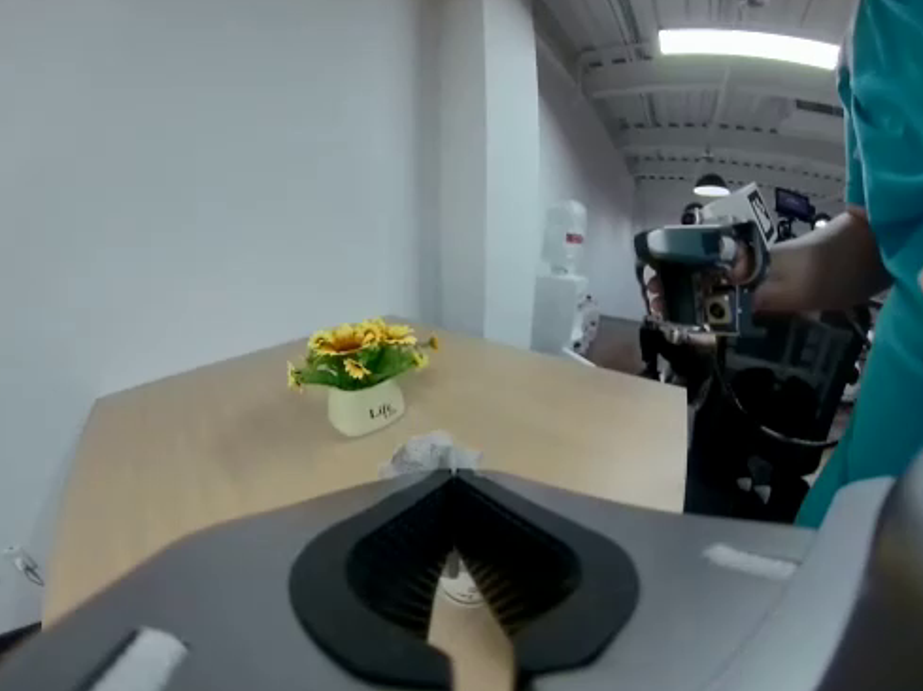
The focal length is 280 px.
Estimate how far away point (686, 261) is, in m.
0.189
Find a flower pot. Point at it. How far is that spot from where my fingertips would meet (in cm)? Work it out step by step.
Where the fingertips would meet: at (458, 465), depth ≈ 11.0 cm
Flower pot: at (355, 414), depth ≈ 41.8 cm
Ahead = object depth - fingertip depth = 41.8 - 11.0 = 30.8 cm
Right of the fingertips ≈ -13.6 cm
Down from the fingertips ≈ 6.8 cm
Straight-line distance = √(ahead² + right² + down²) = √(30.8² + (-13.6)² + 6.8²) = 34.3 cm
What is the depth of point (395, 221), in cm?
106.3
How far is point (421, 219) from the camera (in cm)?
116.0
